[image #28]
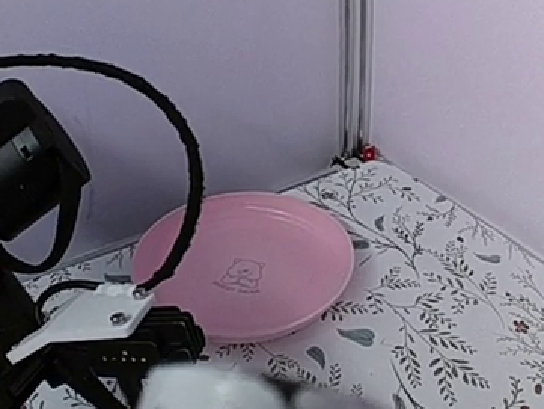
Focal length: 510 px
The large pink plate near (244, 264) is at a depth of 0.474 metres.
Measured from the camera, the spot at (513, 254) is 0.474 metres away.
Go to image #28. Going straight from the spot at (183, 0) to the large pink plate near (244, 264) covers 0.273 metres.
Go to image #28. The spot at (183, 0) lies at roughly 0.494 metres from the camera.
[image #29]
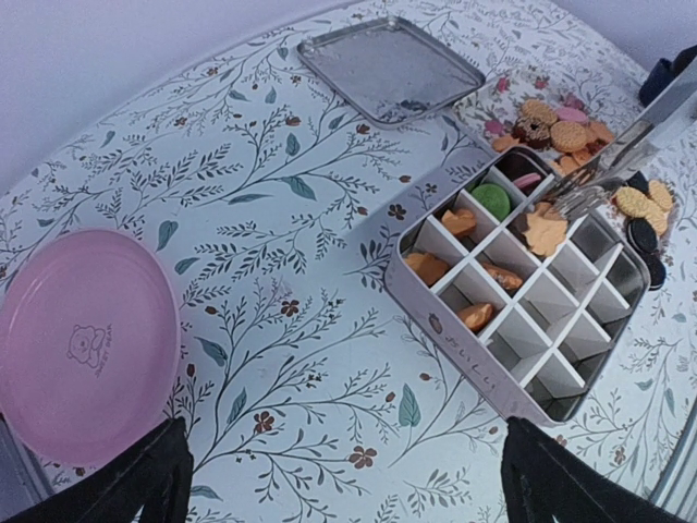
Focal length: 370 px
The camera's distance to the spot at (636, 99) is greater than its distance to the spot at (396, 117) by 0.090 metres.
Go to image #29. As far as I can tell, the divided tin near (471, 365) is 0.249 metres from the camera.
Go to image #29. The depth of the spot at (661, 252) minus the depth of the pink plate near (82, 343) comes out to 0.080 metres.
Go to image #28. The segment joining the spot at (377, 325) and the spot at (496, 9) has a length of 0.313 metres.
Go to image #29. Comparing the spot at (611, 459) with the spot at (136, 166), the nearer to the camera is the spot at (611, 459).
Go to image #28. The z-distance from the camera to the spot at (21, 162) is 0.233 metres.
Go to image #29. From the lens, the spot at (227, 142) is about 0.356 metres away.
